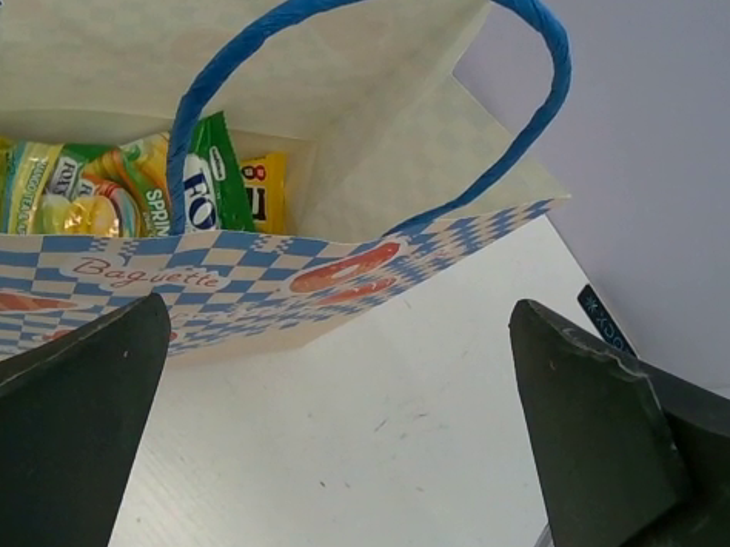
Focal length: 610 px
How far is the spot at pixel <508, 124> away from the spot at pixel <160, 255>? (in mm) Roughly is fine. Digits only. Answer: 557
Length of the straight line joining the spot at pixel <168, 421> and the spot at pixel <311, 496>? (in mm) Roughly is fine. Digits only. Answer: 123
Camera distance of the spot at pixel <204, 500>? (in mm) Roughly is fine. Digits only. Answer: 420
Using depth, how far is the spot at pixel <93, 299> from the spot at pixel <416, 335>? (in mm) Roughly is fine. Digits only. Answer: 372
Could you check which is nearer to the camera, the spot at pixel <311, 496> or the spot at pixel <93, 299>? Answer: spot at pixel <93, 299>
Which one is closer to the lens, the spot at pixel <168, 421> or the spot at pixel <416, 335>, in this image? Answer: spot at pixel <168, 421>
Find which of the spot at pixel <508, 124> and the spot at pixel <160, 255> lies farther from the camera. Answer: spot at pixel <508, 124>
